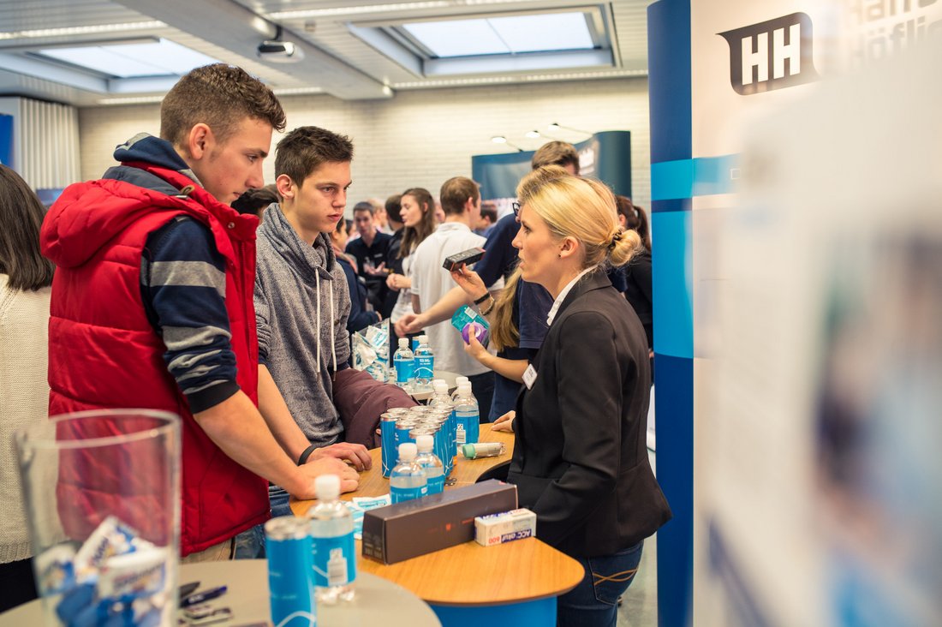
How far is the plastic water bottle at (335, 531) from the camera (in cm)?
125.3
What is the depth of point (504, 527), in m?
1.71
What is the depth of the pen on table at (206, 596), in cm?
119.1
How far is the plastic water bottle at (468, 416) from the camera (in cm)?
260.9
